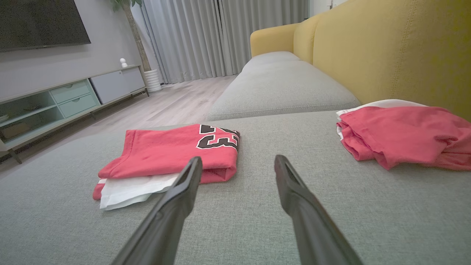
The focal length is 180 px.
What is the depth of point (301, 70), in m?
0.971
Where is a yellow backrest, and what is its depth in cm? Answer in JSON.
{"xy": [391, 44], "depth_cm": 48.4}
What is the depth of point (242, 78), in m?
1.062
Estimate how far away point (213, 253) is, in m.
0.173
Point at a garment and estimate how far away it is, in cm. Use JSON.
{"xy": [159, 151], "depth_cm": 29.1}
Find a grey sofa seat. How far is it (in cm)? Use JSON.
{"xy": [398, 209], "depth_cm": 17.9}
